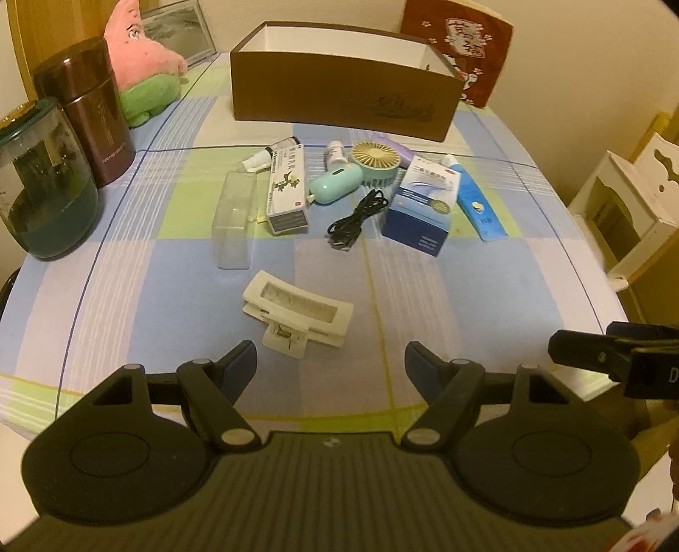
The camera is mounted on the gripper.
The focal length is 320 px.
Query: Where along the depth axis is the blue-and-white box seen at (425, 206), counting from the camera (cm)? Answer in a sentence.
Result: The range from the camera to the blue-and-white box seen at (425, 206) is 30.8 cm.
Query: The brown canister seen at (85, 111) is how far from the camera (cm)? Answer in a sentence.
Result: The range from the camera to the brown canister seen at (85, 111) is 25.4 cm.
Query: Does the mint handheld fan seen at (361, 174) lie beyond 60 cm of the camera? Answer yes or no.
Result: no
Query: Are the camera and the pink plush star seen at (140, 68) separated by more than 26 cm? Answer yes or no.
Result: yes
